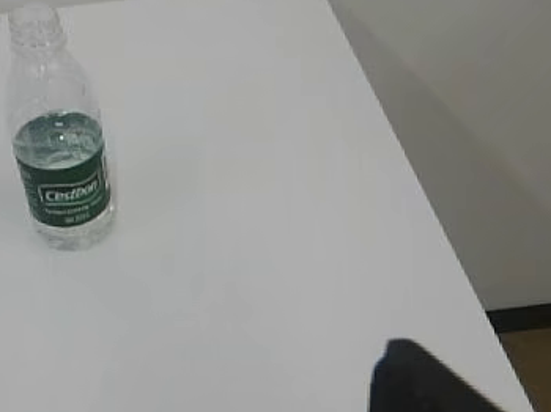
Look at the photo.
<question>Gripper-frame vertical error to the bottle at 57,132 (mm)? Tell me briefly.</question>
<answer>Shift 80 millimeters down.</answer>
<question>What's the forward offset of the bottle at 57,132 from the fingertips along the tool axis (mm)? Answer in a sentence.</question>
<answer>Counting only the direction the gripper points, the bottle at 57,132 is ahead of the jaw tips by 344 millimeters.</answer>
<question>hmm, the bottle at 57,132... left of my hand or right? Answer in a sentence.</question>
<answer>With respect to the fingers, the bottle at 57,132 is located on the left.</answer>
